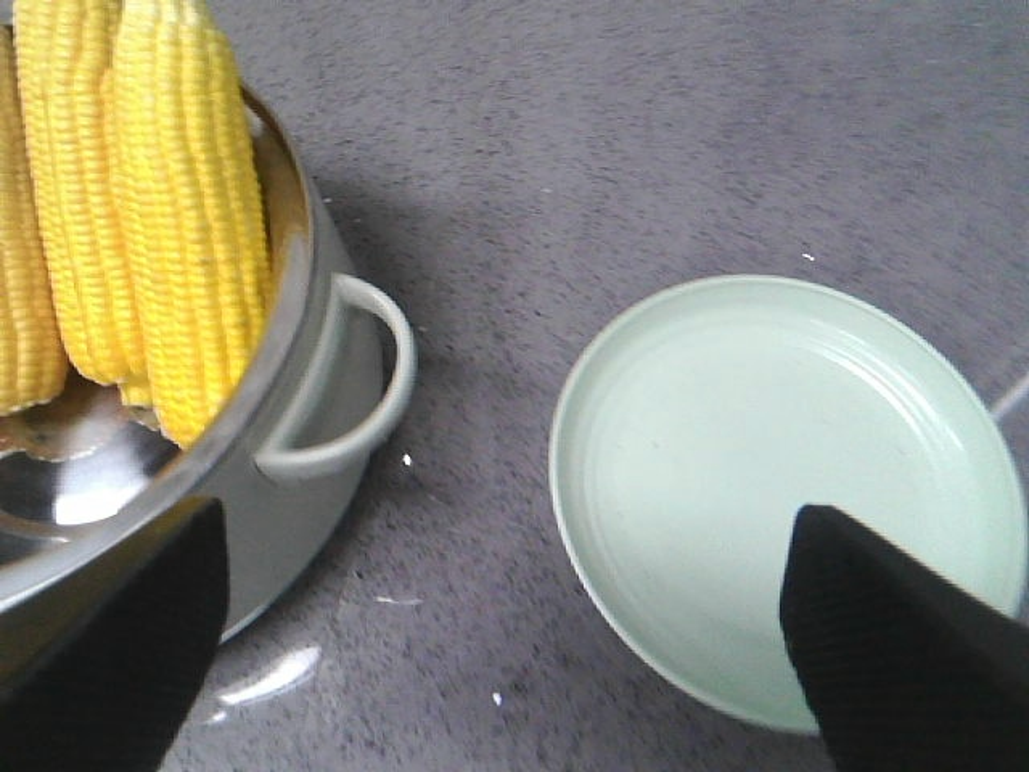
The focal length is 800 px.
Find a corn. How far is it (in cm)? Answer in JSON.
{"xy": [187, 193], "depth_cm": 27.1}
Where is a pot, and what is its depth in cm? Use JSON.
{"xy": [87, 475], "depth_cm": 34.6}
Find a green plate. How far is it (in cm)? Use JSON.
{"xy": [737, 401], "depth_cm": 38.7}
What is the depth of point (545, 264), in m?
0.436
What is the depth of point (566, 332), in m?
0.416
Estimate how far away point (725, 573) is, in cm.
35.0
